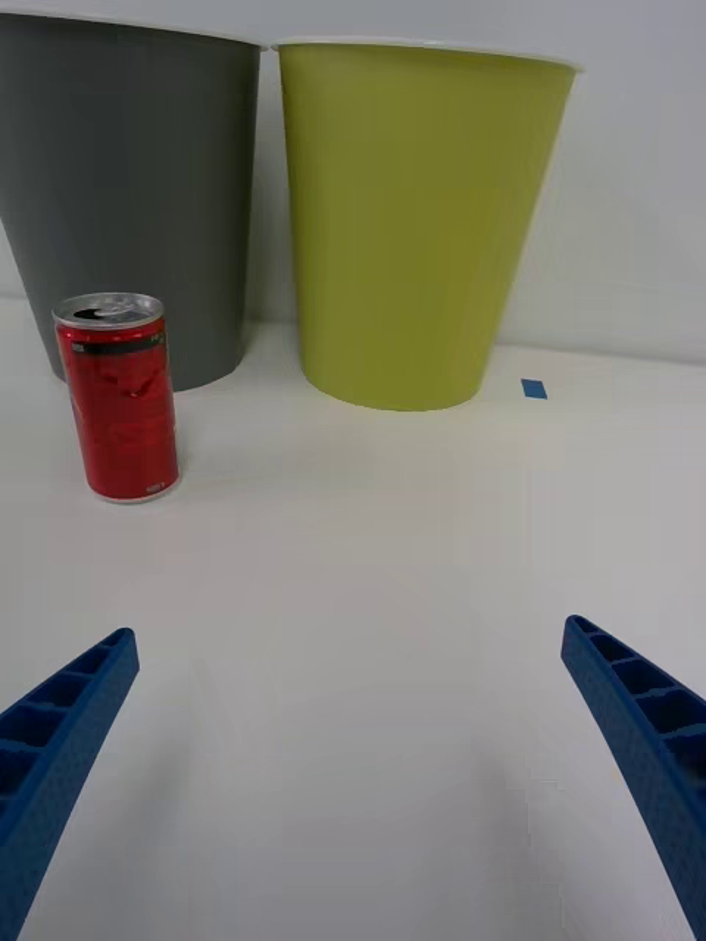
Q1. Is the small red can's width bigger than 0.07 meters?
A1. Nope

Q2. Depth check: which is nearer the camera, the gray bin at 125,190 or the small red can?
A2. It looks like the small red can is nearer.

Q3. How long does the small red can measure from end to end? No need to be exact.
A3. About 0.11 meters, I think.

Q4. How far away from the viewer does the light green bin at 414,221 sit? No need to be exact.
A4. It's 0.36 meters away.

